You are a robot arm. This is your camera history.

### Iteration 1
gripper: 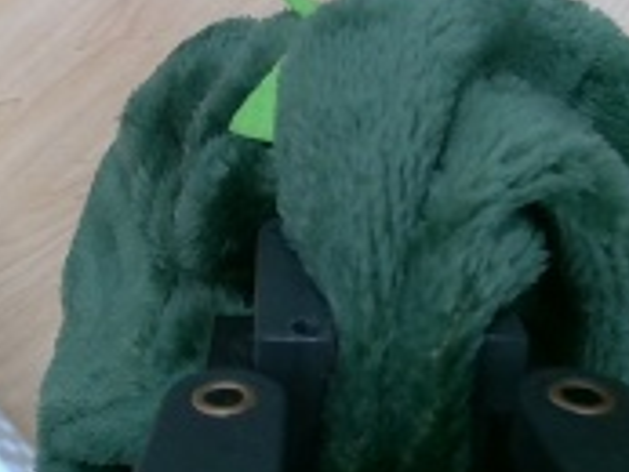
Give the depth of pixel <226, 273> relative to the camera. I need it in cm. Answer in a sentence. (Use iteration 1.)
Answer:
Pixel <226, 273> has a depth from the camera of 11.7 cm.
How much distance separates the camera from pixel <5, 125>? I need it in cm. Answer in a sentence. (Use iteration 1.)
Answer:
The depth of pixel <5, 125> is 36.9 cm.

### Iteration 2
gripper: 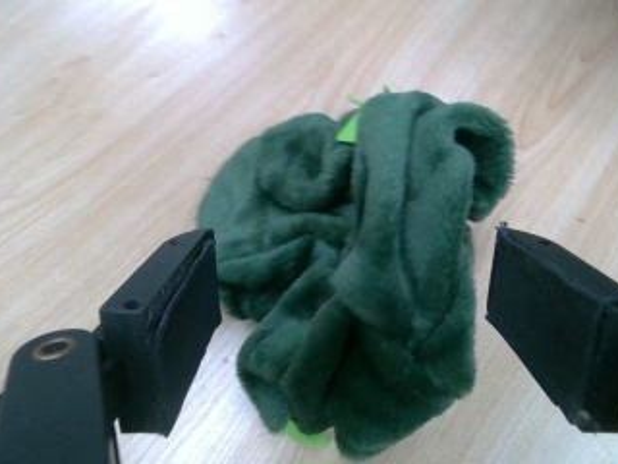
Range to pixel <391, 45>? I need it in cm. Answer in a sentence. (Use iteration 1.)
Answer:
The estimated depth of pixel <391, 45> from the camera is 8.3 cm.
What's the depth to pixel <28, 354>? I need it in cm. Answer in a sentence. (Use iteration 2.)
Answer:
Pixel <28, 354> is at a depth of 6.2 cm.
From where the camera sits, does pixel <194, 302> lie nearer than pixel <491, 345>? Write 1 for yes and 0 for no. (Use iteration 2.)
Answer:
1
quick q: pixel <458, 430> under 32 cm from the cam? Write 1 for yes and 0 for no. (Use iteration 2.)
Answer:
1
